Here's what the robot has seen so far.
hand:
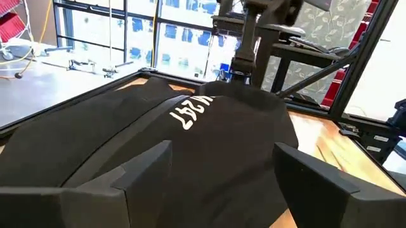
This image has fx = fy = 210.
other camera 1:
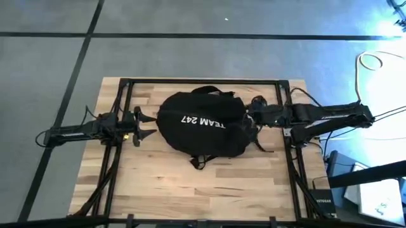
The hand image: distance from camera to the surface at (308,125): 26.0 inches
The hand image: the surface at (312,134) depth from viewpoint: 23.6 inches
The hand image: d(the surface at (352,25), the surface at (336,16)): 8.2 inches
